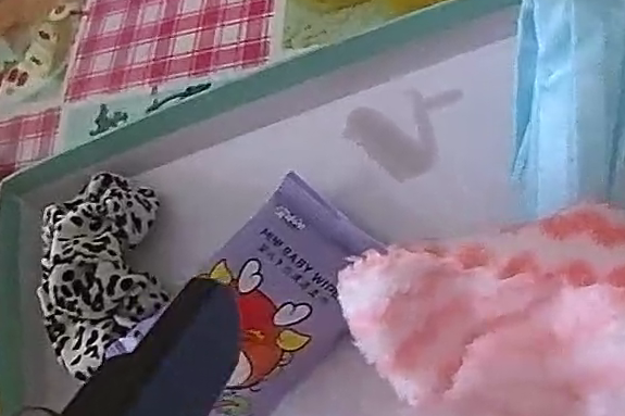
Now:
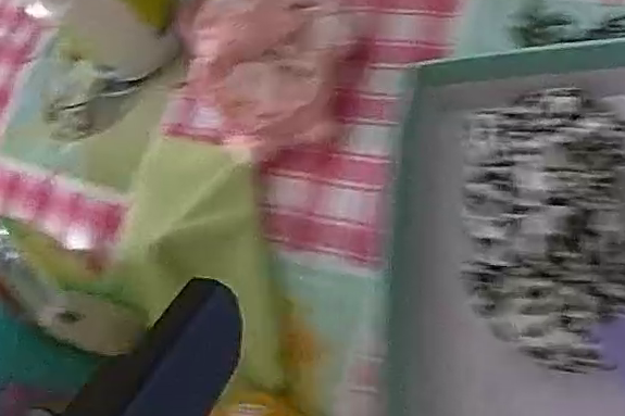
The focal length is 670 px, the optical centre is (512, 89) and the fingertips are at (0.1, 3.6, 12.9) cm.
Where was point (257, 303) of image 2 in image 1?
out of view
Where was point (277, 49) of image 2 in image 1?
out of view
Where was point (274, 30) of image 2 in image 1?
out of view
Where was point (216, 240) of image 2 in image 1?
out of view
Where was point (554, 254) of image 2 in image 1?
[68, 301]
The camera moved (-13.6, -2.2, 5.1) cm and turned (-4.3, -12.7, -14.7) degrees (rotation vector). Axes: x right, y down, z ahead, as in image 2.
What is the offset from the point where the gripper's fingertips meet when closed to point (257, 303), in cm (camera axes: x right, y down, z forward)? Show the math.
Match in image 1: out of view, so can't triangulate
Depth ≈ 21.3 cm
Right of the camera ≈ -8.9 cm
Down from the camera ≈ 7.5 cm
Offset = (right, down, depth) − fingertips = (-8.9, 7.5, 21.3) − (0.1, 3.6, 12.9) = (-9.0, 3.9, 8.4) cm
Between the fingers? no
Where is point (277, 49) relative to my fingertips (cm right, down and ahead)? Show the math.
Match in image 1: out of view, so can't triangulate
Depth ≈ 24.7 cm
Right of the camera ≈ -9.1 cm
Down from the camera ≈ -1.5 cm
Offset = (right, down, depth) − fingertips = (-9.1, -1.5, 24.7) − (0.1, 3.6, 12.9) = (-9.2, -5.1, 11.8) cm
Between the fingers? no
